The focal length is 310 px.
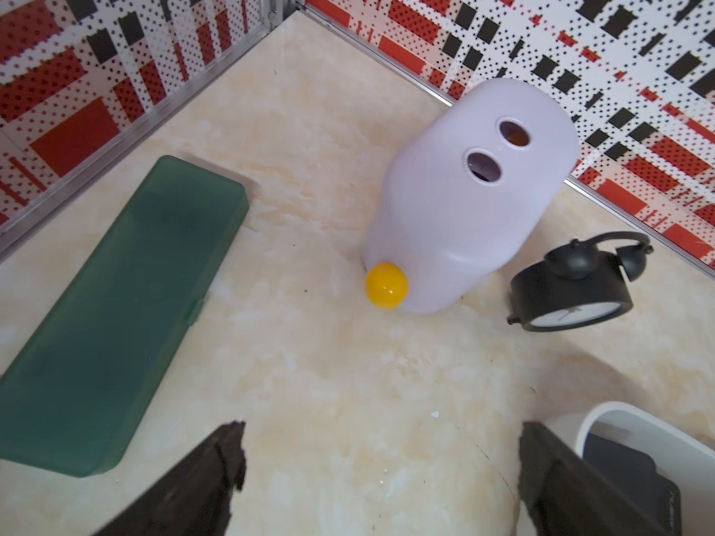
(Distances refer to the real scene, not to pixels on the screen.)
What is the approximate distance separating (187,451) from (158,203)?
6.36 inches

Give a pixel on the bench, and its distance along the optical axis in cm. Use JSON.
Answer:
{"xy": [314, 373], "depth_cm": 24.6}

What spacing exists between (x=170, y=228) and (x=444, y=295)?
204 mm

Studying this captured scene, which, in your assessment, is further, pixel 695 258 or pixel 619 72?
pixel 695 258

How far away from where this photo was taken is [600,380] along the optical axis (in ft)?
0.977

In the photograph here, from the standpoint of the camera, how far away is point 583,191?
0.410 meters

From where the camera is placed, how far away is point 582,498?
0.065 m

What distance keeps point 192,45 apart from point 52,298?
27.6 centimetres

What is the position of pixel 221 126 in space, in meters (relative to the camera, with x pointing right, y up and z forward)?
(-0.128, 0.126, 0.306)

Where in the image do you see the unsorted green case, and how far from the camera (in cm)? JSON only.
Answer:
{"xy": [110, 314], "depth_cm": 21.0}

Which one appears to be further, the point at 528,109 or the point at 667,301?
the point at 667,301

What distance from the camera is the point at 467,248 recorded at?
0.186m

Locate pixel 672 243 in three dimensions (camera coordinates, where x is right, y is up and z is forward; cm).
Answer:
(46.4, 3.4, 43.3)

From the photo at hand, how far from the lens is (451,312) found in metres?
0.288

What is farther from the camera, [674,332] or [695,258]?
[695,258]

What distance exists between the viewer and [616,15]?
11.41 inches

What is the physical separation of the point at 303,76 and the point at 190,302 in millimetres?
261

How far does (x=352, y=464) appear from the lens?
0.230 metres

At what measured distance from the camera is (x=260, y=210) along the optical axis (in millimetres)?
285
